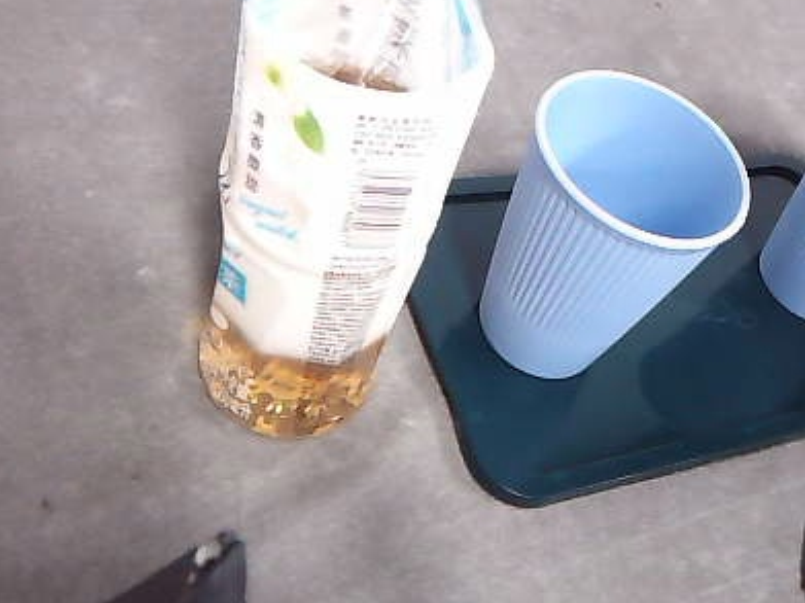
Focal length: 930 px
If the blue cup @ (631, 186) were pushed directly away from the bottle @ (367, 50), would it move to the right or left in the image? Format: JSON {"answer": "right"}
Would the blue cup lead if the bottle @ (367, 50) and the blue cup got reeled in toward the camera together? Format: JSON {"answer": "no"}
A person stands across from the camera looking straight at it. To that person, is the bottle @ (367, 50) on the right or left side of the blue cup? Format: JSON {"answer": "right"}
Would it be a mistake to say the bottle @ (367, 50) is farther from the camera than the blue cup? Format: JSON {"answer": "yes"}
